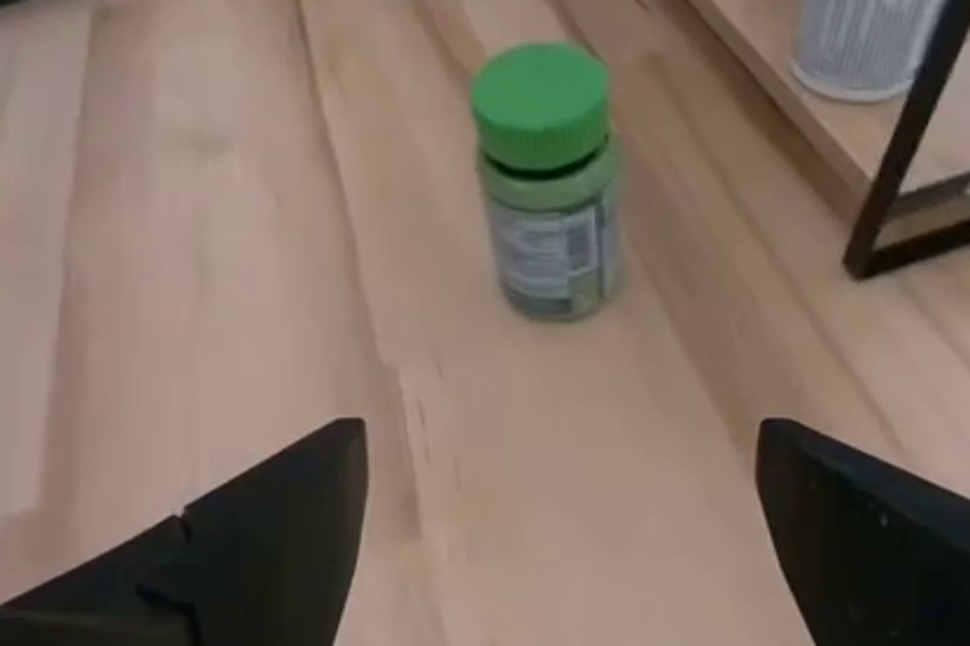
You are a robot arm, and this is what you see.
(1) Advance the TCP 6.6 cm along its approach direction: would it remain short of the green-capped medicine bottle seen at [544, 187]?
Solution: Yes.
